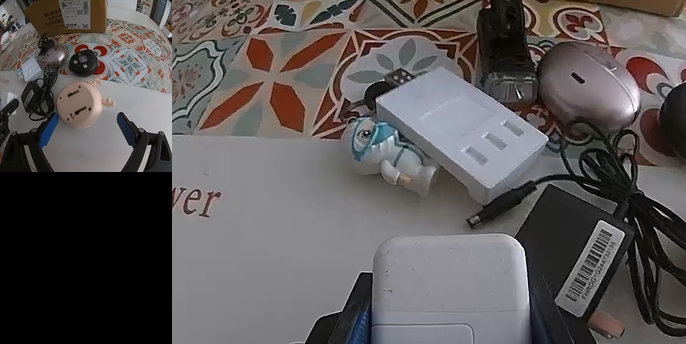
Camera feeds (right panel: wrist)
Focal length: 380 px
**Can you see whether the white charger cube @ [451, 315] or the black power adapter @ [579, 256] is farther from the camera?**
black power adapter

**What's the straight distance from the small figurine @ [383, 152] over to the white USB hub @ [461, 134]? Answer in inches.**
1.4

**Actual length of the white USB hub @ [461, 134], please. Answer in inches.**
3.0

